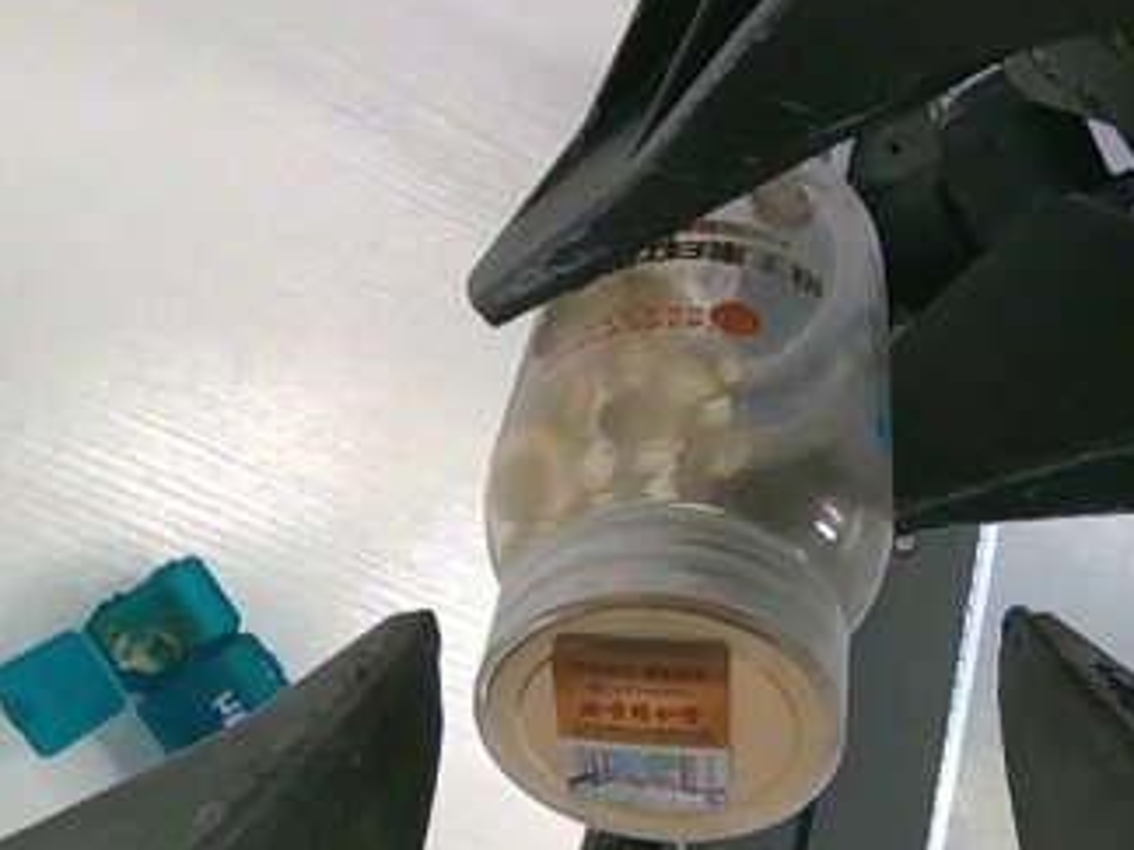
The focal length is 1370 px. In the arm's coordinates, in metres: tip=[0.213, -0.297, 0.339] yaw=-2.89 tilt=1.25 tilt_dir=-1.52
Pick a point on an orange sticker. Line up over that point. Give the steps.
Orange sticker: at (621, 690)
Spot straight below the gripper: (719, 638)
Offset right in the image ≈ -0.010 m
Offset up in the image ≈ -0.006 m
Image right, in the arm's axes = (cos(yaw), sin(yaw)) = (cos(-2.89), sin(-2.89)) = (-0.969, -0.249)
Image up, in the arm's axes = (-sin(yaw), cos(yaw)) = (0.249, -0.969)
Move = offset right × image right + offset up × image up = -0.010 × (-0.969, -0.249) + (-0.006) × (0.249, -0.969) = (0.008, 0.008) m
Goal = tip + move = (0.213, -0.297) + (0.008, 0.008) = (0.221, -0.289) m
Length of the move = √(0.008² + 0.008²) = 0.011 m
Lined up before the move (within 0.02 m)? 0.011 < 0.02, so yes
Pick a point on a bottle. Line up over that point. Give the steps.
Bottle: at (691, 508)
Spot straight below the gripper: (719, 638)
Offset right in the image ≈ -0.006 m
Offset up in the image ≈ 0.013 m
Image right, in the arm's axes = (cos(yaw), sin(yaw)) = (cos(-2.89), sin(-2.89)) = (-0.969, -0.249)
Image up, in the arm's axes = (-sin(yaw), cos(yaw)) = (0.249, -0.969)
Move = offset right × image right + offset up × image up = -0.006 × (-0.969, -0.249) + 0.013 × (0.249, -0.969) = (0.009, -0.011) m
Goal = tip + move = (0.213, -0.297) + (0.009, -0.011) = (0.222, -0.308) m
Length of the move = √(0.009² + (-0.011)²) = 0.014 m
Lined up before the move (within 0.02 m)? 0.014 < 0.02, so yes
